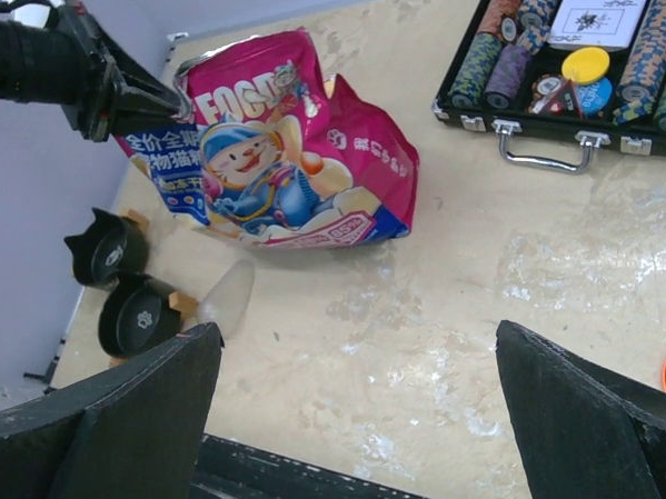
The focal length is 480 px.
Q1. how far forward along the tool axis is the food bag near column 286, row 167 relative to the finger tips
A1. That'd be 33.3 centimetres.

Q2. What side-to-side motion aligns the claw with the food bag?
A2. Should be 7.2 centimetres left.

